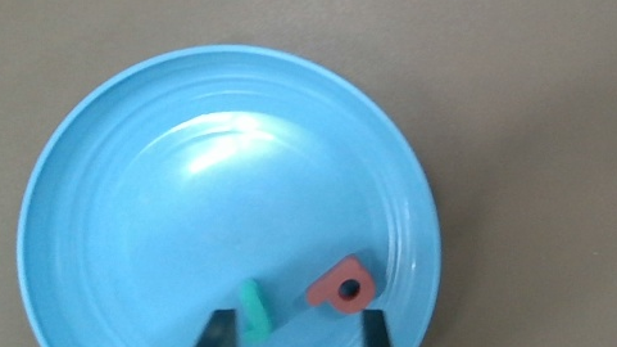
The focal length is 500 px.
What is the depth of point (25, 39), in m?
0.249
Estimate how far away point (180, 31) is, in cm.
25.0
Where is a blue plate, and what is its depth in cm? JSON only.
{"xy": [219, 167], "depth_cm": 24.8}
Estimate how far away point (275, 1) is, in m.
0.249
